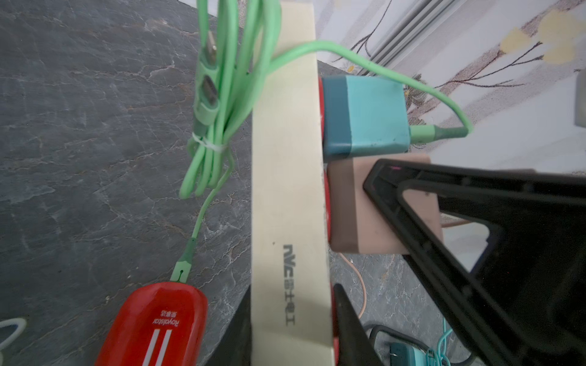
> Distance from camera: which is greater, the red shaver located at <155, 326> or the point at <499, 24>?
As for the red shaver located at <155, 326> and the point at <499, 24>, the farther away is the point at <499, 24>.
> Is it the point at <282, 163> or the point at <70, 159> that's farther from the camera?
Between the point at <282, 163> and the point at <70, 159>, the more distant from the lens is the point at <70, 159>.
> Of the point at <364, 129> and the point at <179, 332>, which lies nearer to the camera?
Between the point at <179, 332> and the point at <364, 129>, the nearer to the camera turns out to be the point at <364, 129>.
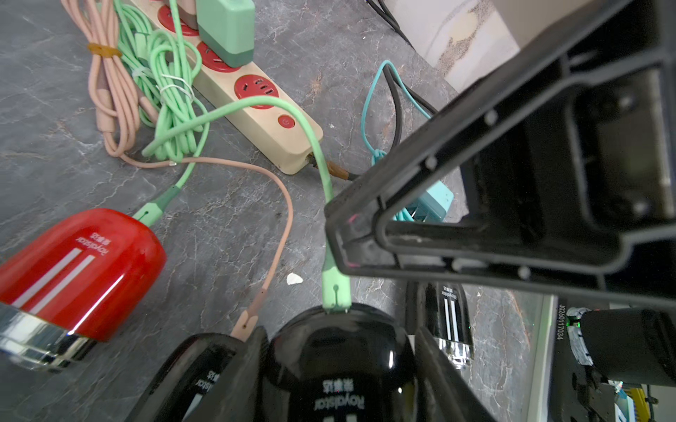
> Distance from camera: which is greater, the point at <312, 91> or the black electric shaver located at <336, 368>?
As for the point at <312, 91> and the black electric shaver located at <336, 368>, the farther away is the point at <312, 91>.
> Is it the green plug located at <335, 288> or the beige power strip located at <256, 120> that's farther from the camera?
Between the green plug located at <335, 288> and the beige power strip located at <256, 120>, the more distant from the lens is the beige power strip.
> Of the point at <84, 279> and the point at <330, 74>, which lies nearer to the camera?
Between the point at <330, 74> and the point at <84, 279>, the nearer to the camera turns out to be the point at <84, 279>.
